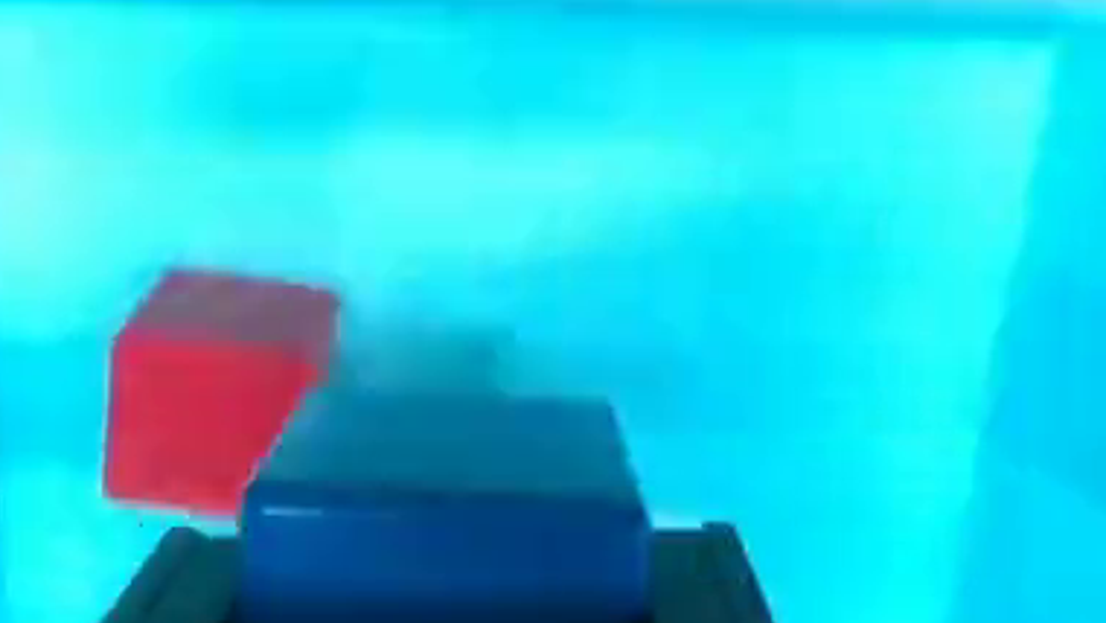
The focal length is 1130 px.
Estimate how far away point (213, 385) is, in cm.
27.8
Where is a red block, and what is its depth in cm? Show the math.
Pixel: (219, 353)
Opposite edges: (200, 509), (232, 276)
Size in the image = √((232 − 200)² + (509 − 276)²) = 235 px
Real size ≈ 6.2 cm
Distance = focal length × real size ÷ size in the image = 1130 × 6.2 ÷ 235 = 29.8 cm
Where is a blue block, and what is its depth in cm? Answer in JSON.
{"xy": [440, 542], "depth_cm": 12.1}
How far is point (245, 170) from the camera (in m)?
0.31
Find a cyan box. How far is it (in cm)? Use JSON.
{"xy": [927, 260], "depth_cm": 32.3}
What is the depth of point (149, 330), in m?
0.28
